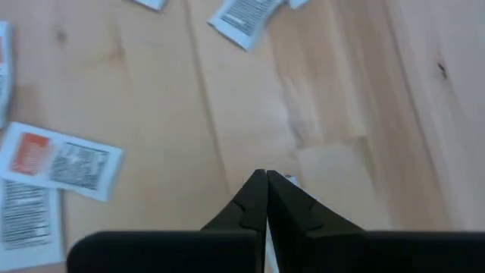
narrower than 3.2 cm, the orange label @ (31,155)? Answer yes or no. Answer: Yes.
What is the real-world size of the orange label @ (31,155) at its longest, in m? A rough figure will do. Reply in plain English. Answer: Judging from the image, the orange label @ (31,155) is about 0.02 m long.
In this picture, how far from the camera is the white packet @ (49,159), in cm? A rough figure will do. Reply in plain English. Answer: From where the picture was taken, the white packet @ (49,159) is about 14 cm away.
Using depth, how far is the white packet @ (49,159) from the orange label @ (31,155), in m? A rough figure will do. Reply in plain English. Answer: The real-world distance between the white packet @ (49,159) and the orange label @ (31,155) is approximately 0.01 m.
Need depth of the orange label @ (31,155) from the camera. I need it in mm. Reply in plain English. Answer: The orange label @ (31,155) sits 136 mm from the camera.
